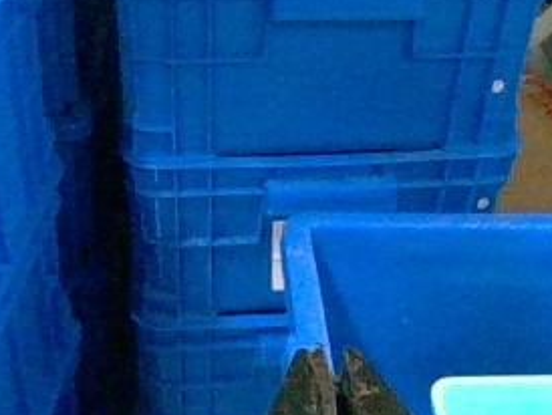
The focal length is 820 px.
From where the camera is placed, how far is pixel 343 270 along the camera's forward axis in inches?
20.60

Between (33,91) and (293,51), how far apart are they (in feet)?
0.590

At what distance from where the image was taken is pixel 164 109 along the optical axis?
0.587 metres

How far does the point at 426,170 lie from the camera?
64.5 cm

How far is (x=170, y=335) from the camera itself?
0.686 metres

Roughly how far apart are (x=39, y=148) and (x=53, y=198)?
59 millimetres

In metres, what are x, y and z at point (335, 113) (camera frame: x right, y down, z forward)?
(0.043, -0.069, 0.608)

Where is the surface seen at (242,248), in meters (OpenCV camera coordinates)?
(-0.027, 0.033, 0.655)

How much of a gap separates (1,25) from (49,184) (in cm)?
14.4

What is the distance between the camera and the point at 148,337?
685 millimetres

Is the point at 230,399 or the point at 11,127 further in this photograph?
the point at 230,399

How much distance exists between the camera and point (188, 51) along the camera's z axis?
56.7cm

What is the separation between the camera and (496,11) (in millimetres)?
594

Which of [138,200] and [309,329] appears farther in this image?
[138,200]

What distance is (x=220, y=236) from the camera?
0.644m

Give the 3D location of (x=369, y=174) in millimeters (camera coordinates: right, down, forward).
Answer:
(71, -26, 634)

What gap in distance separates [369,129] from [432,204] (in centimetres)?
8.8

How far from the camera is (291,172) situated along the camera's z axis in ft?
2.043

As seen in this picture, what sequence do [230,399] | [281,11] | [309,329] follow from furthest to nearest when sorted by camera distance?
[230,399], [281,11], [309,329]

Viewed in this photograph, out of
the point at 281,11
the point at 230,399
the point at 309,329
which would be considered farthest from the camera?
the point at 230,399

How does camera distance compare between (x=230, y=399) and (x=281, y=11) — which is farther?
(x=230, y=399)

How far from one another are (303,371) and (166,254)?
56.0cm

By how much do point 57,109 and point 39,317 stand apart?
150 mm
